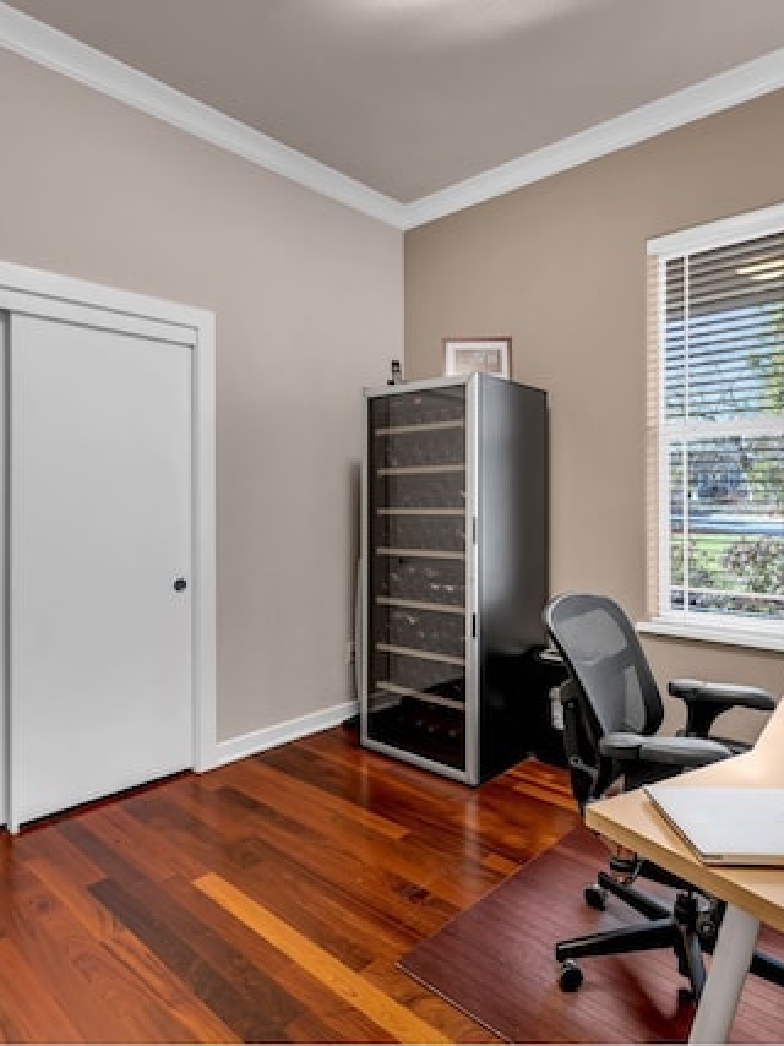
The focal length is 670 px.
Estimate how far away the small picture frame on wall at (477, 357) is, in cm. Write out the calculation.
Edge pixels: (443, 357), (511, 357)
Actual size ≈ 34.8 cm
Size in pixels = 511 - 443 = 68 px
Depth = focal length * actual size / size in pixels = 670 * 34.8 / 68 = 342.9 cm
